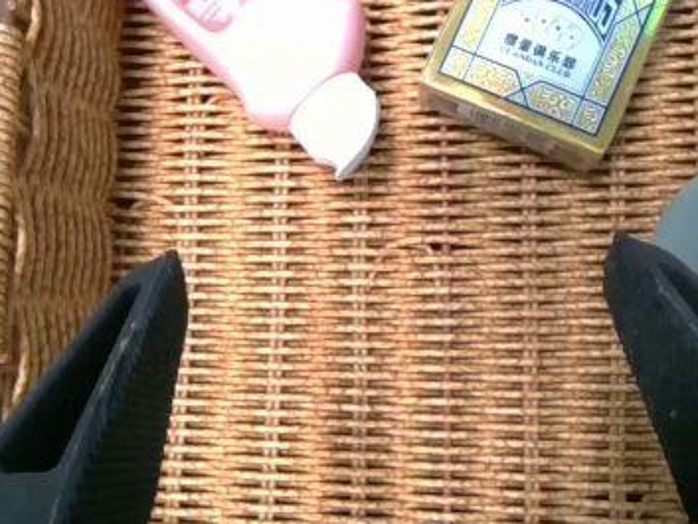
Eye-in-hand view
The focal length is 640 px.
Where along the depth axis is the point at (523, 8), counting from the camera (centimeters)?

20.8 centimeters.

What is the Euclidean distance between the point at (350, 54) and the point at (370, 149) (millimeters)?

34 millimeters.

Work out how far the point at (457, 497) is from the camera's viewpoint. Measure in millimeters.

206 millimeters.

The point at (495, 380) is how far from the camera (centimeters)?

21.0 centimeters.

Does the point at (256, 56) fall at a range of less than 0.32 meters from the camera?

Yes.

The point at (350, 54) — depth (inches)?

8.1 inches.

